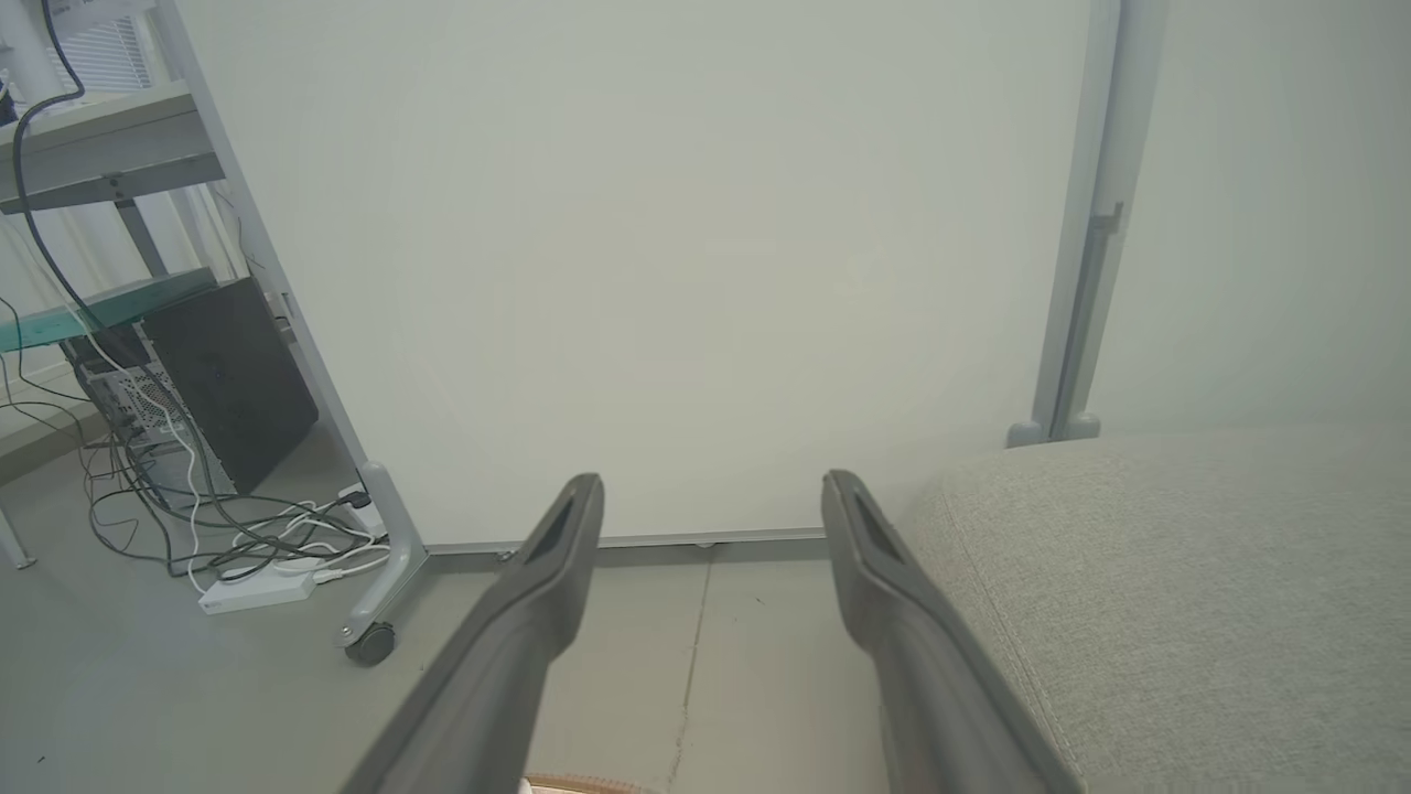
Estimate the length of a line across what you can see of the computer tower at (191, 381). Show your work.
Physical span: about 45.7 cm
Edges: (157, 310), (244, 493)
Span in the image = sqrt((244 - 157)^2 + (493 - 310)^2) = 203 px
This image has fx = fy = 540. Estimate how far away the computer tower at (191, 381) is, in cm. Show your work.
Depth = focal length * physical span / span in the image = 540 * 45.7 / 203 = 121.6 cm
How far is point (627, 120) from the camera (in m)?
0.589
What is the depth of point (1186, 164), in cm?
56.6
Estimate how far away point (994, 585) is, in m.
0.341
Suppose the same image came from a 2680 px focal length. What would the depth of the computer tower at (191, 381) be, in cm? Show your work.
Depth = focal length * physical span / span in the image = 2680 * 45.7 / 203 = 603.3 cm
